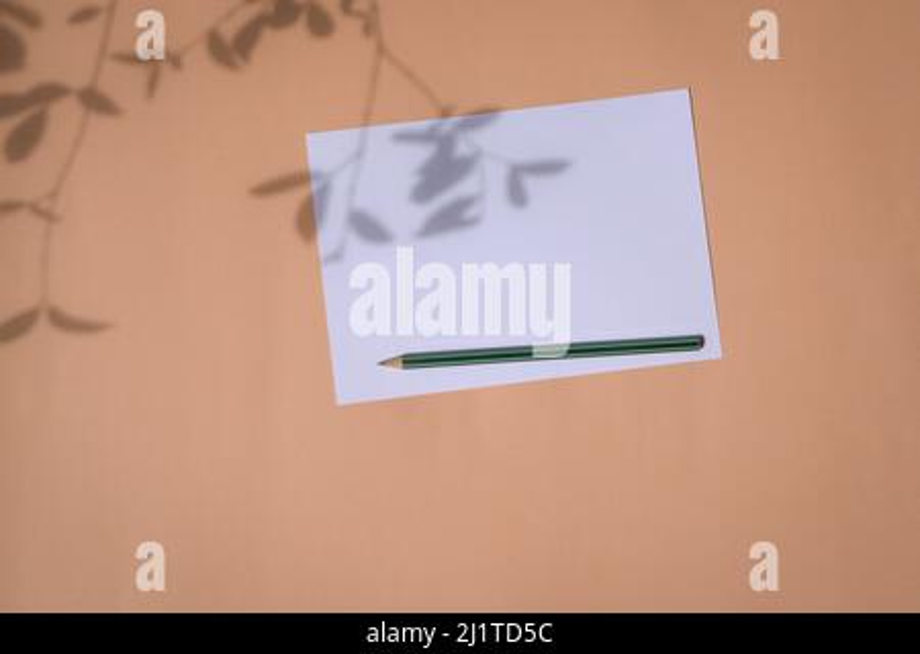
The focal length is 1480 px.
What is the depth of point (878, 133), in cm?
79.9
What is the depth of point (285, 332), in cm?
80.7
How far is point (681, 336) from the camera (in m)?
0.795
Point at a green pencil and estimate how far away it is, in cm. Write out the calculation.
Location: (532, 354)
Endpoints: (381, 362), (704, 342)
Size in the image = √((704 − 381)² + (362 − 342)²) = 324 px
Actual size ≈ 17.5 cm
Depth = focal length × actual size / size in the image = 1480 × 17.5 / 324 = 79.9 cm
